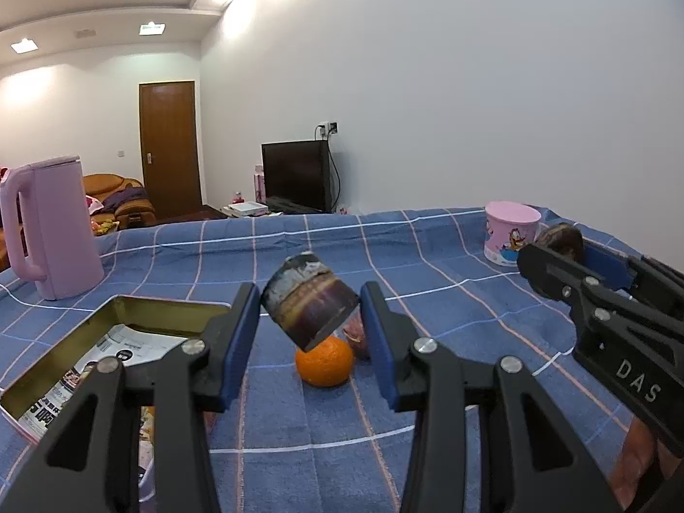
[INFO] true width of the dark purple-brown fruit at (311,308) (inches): 1.3
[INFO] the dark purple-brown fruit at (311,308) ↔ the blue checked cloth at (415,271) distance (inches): 13.6
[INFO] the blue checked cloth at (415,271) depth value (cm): 41.0
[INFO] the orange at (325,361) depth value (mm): 205
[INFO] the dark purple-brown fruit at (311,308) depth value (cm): 10.7
